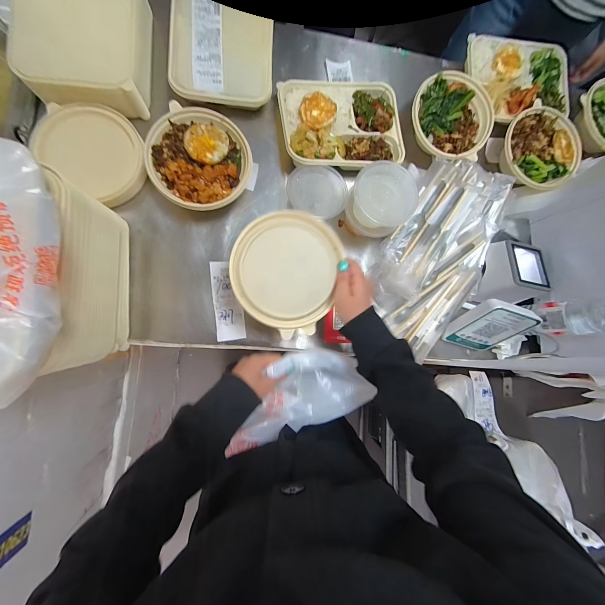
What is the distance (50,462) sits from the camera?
18.78 inches

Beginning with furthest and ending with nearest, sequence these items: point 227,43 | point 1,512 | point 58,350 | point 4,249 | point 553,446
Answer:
point 553,446 > point 227,43 > point 1,512 > point 58,350 > point 4,249

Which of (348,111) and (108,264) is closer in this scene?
(108,264)

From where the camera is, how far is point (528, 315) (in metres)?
0.46

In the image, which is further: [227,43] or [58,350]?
[227,43]

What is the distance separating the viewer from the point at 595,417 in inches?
22.55

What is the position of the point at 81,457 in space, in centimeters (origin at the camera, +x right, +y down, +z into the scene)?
(-46.6, 32.6, 57.3)

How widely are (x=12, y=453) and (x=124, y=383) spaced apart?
322 mm

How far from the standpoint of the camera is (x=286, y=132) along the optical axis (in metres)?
0.53

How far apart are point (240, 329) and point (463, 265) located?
462 millimetres

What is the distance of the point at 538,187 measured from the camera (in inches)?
23.68

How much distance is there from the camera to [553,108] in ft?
1.99

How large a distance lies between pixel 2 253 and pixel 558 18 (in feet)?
4.31

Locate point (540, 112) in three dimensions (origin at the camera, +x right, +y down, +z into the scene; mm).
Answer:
(518, -414, 591)

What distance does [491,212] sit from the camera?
557mm

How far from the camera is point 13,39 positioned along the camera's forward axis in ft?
1.42

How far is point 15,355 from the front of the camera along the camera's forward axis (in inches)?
10.36

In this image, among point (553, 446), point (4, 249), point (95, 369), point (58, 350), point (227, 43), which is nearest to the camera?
point (4, 249)

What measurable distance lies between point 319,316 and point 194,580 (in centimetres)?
31.6

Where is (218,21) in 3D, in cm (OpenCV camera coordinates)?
(-15.9, -53.5, 51.8)

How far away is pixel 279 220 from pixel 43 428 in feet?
1.70

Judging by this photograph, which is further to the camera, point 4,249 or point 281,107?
point 281,107

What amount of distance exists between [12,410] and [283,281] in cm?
43.4
